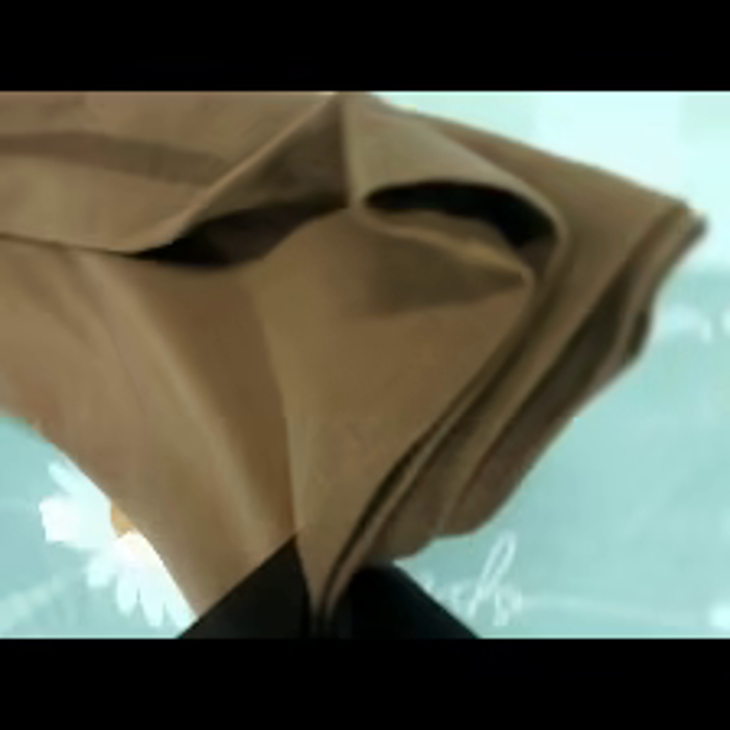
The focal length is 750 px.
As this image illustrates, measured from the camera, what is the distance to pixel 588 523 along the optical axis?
0.936 ft

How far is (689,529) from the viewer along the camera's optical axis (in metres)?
0.269

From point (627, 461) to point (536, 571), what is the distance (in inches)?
2.52

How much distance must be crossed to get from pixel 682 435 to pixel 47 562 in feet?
1.102

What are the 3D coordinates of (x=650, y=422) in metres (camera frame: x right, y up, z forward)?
(0.115, -0.006, 0.259)

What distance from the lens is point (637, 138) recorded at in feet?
0.749

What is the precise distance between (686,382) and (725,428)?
0.020 metres

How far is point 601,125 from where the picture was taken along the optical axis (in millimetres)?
231

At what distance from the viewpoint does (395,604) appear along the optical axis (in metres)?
0.146

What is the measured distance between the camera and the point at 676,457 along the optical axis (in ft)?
0.853

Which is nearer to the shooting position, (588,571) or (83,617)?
(588,571)

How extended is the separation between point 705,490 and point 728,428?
0.025 metres

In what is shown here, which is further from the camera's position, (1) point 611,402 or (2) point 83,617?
(2) point 83,617

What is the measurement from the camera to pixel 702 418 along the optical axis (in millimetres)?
251

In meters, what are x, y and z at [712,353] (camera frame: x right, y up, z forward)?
(0.128, 0.017, 0.242)

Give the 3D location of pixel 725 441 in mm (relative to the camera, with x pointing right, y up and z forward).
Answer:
(136, -12, 250)

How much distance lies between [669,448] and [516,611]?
0.327 feet

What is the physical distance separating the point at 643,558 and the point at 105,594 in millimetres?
282

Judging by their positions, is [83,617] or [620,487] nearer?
[620,487]

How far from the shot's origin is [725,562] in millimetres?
269

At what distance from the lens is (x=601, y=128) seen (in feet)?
0.758
